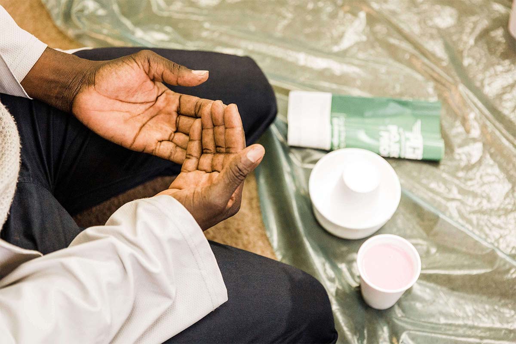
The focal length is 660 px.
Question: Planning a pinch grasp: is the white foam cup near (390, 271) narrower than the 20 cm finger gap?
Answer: Yes.

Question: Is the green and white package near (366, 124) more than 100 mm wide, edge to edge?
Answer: No.

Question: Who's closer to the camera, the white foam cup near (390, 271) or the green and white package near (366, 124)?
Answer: white foam cup

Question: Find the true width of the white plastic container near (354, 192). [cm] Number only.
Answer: 10.6

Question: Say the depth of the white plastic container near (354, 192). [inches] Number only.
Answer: 29.1

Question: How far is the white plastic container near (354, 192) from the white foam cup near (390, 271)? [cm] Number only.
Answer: 9.6

